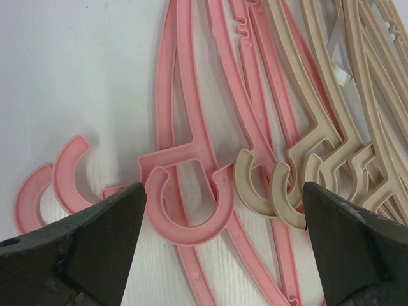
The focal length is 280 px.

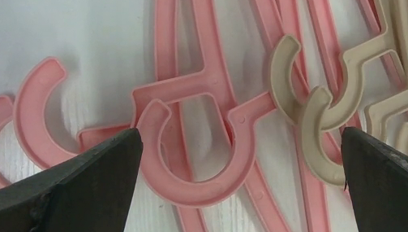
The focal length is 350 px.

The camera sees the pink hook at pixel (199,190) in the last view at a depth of 222 millimeters.
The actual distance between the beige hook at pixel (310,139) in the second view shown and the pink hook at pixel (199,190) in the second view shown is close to 83 millimeters.
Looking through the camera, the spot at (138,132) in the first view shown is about 254 millimeters away.
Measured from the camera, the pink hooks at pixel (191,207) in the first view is 256 millimeters away.
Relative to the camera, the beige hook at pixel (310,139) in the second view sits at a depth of 238 millimeters.
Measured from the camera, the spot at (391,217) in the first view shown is 284 millimeters away.
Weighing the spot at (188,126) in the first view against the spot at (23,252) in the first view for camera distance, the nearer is the spot at (23,252) in the first view.
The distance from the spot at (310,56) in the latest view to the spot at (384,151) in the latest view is 172 millimeters.
